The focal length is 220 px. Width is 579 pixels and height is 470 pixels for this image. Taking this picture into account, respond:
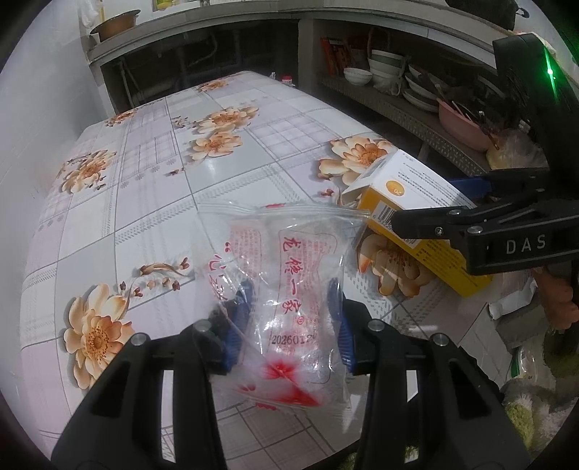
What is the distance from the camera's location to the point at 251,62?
112.0cm

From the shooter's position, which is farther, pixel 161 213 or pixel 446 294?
pixel 161 213

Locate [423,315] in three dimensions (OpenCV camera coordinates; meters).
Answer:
(0.100, 0.064, 0.138)

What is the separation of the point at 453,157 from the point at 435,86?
0.25 m

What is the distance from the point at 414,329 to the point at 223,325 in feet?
0.43

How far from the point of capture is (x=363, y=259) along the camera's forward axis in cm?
16.9

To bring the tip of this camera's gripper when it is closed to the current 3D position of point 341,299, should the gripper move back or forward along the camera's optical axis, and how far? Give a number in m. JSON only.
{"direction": "back", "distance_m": 0.035}

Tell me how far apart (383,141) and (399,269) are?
196 mm

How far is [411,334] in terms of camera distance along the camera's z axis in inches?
5.10

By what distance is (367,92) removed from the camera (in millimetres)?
723

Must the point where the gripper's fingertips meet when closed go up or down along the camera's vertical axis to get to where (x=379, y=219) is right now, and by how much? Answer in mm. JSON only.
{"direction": "up", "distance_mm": 43}

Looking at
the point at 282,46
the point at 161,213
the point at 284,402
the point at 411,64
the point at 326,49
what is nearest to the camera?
the point at 284,402

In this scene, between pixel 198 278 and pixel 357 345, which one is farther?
pixel 198 278

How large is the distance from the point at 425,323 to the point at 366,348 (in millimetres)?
102

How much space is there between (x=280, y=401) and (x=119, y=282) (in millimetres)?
172

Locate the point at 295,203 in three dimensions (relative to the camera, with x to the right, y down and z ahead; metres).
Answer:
(0.004, -0.025, 0.204)

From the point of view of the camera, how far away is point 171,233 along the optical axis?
0.603 ft

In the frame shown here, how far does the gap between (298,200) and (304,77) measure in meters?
1.05

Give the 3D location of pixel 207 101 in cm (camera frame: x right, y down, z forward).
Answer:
(-17.9, -27.5, 39.1)

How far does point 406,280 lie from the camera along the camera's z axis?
0.512ft

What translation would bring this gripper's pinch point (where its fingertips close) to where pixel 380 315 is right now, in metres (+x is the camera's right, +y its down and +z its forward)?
(0.064, 0.026, 0.010)

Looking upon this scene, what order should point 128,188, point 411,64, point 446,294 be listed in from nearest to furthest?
point 446,294 < point 128,188 < point 411,64

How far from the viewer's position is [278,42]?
44.01 inches

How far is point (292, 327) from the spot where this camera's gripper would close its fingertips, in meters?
0.04

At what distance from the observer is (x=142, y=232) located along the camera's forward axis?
0.18 metres

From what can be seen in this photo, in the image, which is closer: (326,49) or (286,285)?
(286,285)

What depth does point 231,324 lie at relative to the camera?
8.0 cm
